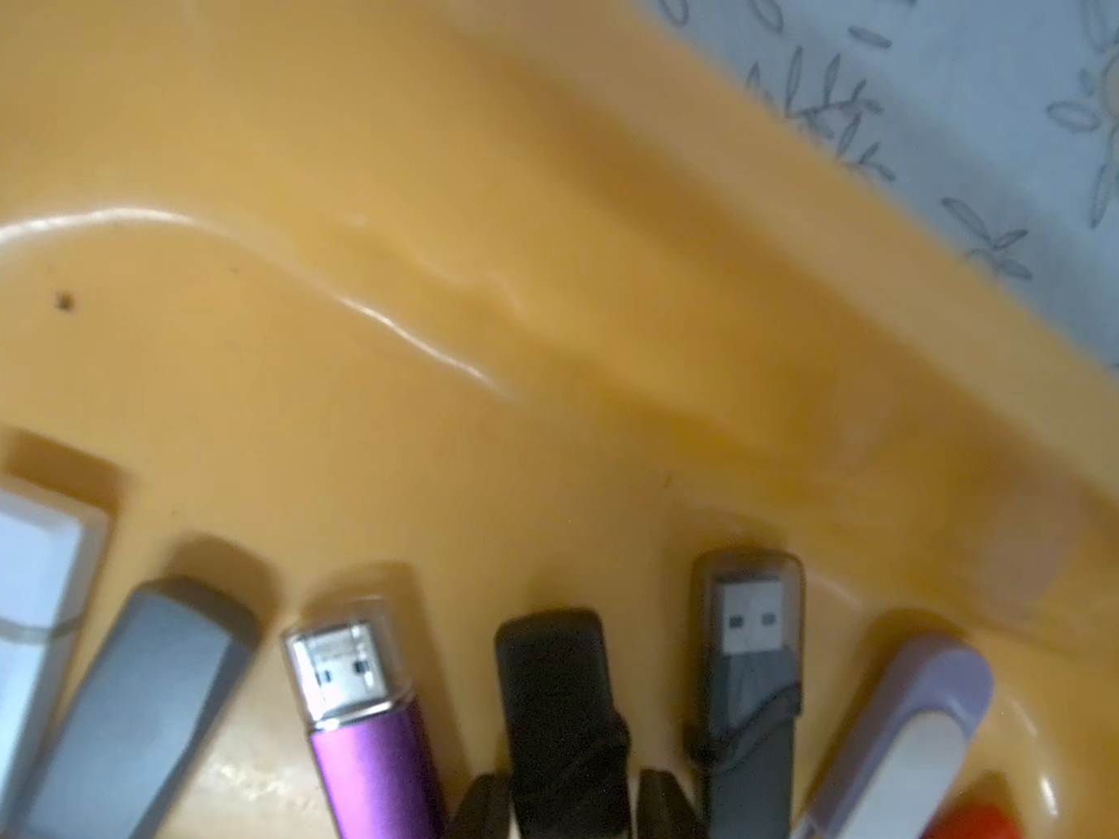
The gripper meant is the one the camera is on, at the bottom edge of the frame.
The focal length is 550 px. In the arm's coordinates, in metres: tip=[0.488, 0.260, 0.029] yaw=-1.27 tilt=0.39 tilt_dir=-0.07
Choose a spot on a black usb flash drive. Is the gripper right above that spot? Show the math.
Black usb flash drive: pixel (565, 736)
Spot straight below the gripper: (575, 802)
Offset right in the image ≈ -0.002 m
Offset up in the image ≈ 0.012 m
Image right, in the arm's axes = (cos(yaw), sin(yaw)) = (cos(-1.27), sin(-1.27)) = (0.296, -0.955)
Image up, in the arm's axes = (-sin(yaw), cos(yaw)) = (0.955, 0.296)
Move = offset right * image right + offset up * image up = -0.002 * (0.296, -0.955) + 0.012 * (0.955, 0.296) = (0.011, 0.005) m
Target = tip + move = (0.488, 0.260) + (0.011, 0.005) = (0.499, 0.265) m
Length of the move = sqrt(0.011^2 + 0.005^2) = 0.012 m
Lined up (within 0.02 m)? 0.012 < 0.02, so yes
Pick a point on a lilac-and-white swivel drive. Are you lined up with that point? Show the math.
Lilac-and-white swivel drive: pixel (891, 789)
Spot straight below the gripper: (575, 802)
Offset right in the image ≈ 0.059 m
Offset up in the image ≈ 0.000 m
Image right, in the arm's axes = (cos(yaw), sin(yaw)) = (cos(-1.27), sin(-1.27)) = (0.296, -0.955)
Image up, in the arm's axes = (-sin(yaw), cos(yaw)) = (0.955, 0.296)
Move = offset right * image right + offset up * image up = 0.059 * (0.296, -0.955) + 0.000 * (0.955, 0.296) = (0.017, -0.056) m
Target = tip + move = (0.488, 0.260) + (0.017, -0.056) = (0.505, 0.204) m
Length of the move = sqrt(0.017^2 + (-0.056)^2) = 0.059 m
Lined up (within 0.02 m)? 0.059 >= 0.02, so no
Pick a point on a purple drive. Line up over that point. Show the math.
Purple drive: pixel (373, 781)
Spot straight below the gripper: (575, 802)
Offset right in the image ≈ -0.034 m
Offset up in the image ≈ 0.006 m
Image right, in the arm's axes = (cos(yaw), sin(yaw)) = (cos(-1.27), sin(-1.27)) = (0.296, -0.955)
Image up, in the arm's axes = (-sin(yaw), cos(yaw)) = (0.955, 0.296)
Move = offset right * image right + offset up * image up = -0.034 * (0.296, -0.955) + 0.006 * (0.955, 0.296) = (-0.004, 0.034) m
Target = tip + move = (0.488, 0.260) + (-0.004, 0.034) = (0.484, 0.294) m
Length of the move = sqrt((-0.004)^2 + 0.034^2) = 0.034 m
Lined up before the move (within 0.02 m)? 0.034 >= 0.02, so no
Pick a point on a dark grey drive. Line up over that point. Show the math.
Dark grey drive: pixel (748, 720)
Spot straight below the gripper: (575, 802)
Offset right in the image ≈ 0.030 m
Offset up in the image ≈ 0.014 m
Image right, in the arm's axes = (cos(yaw), sin(yaw)) = (cos(-1.27), sin(-1.27)) = (0.296, -0.955)
Image up, in the arm's axes = (-sin(yaw), cos(yaw)) = (0.955, 0.296)
Move = offset right * image right + offset up * image up = 0.030 * (0.296, -0.955) + 0.014 * (0.955, 0.296) = (0.022, -0.025) m
Target = tip + move = (0.488, 0.260) + (0.022, -0.025) = (0.510, 0.235) m
Length of the move = sqrt(0.022^2 + (-0.025)^2) = 0.033 m
Lined up before the move (within 0.02 m)? 0.033 >= 0.02, so no
